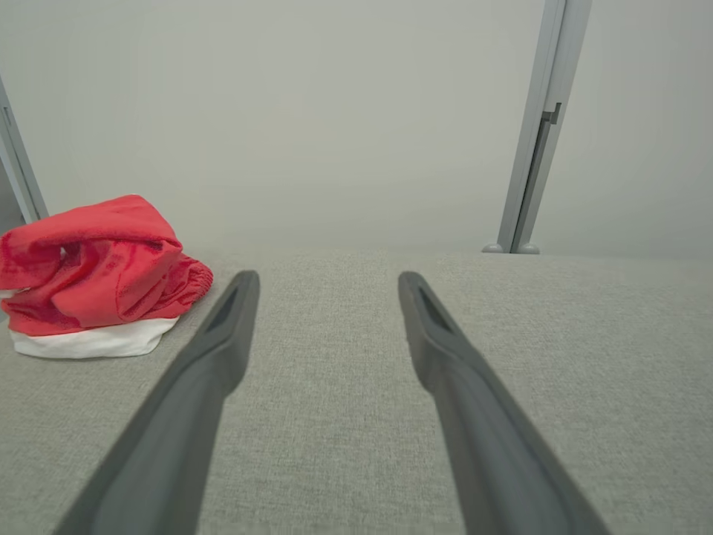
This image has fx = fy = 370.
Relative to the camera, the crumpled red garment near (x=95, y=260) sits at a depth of 11 in.
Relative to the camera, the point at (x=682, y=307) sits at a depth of 13 in.
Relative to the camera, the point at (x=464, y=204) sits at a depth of 27 in.
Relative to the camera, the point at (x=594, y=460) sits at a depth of 8 in.
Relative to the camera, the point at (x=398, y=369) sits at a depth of 10 in.
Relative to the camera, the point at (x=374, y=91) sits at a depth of 24 in.
